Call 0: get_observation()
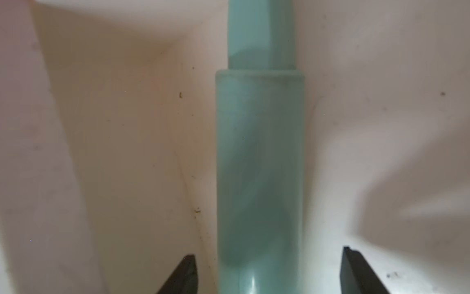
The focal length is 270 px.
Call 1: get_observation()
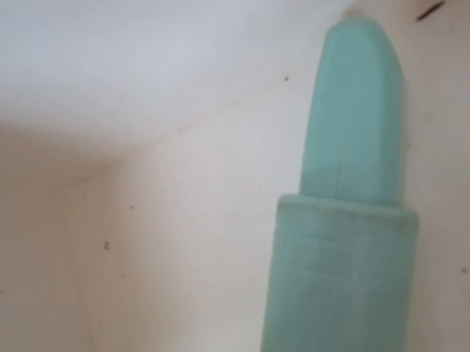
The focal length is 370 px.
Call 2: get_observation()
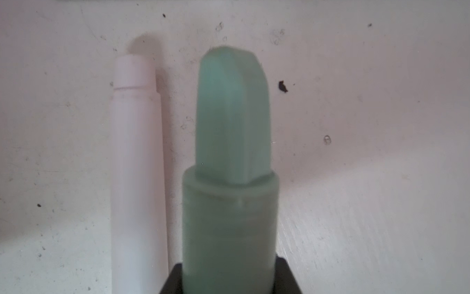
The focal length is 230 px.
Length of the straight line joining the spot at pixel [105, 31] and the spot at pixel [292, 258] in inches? 7.7 inches
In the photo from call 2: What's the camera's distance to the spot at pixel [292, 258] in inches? 6.4 inches
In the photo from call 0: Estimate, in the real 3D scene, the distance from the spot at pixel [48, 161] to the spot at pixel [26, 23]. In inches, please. 1.6 inches
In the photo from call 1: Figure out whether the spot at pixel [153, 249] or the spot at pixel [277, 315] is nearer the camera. the spot at pixel [277, 315]
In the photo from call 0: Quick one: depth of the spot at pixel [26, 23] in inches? 3.5 inches
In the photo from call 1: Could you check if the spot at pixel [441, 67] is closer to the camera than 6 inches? yes
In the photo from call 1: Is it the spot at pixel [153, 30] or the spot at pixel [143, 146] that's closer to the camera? the spot at pixel [153, 30]
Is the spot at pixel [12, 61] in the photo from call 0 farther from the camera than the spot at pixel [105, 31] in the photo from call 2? no
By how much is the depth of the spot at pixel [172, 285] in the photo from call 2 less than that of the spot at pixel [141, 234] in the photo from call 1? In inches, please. 2.3 inches
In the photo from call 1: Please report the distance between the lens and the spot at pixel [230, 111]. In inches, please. 4.9 inches
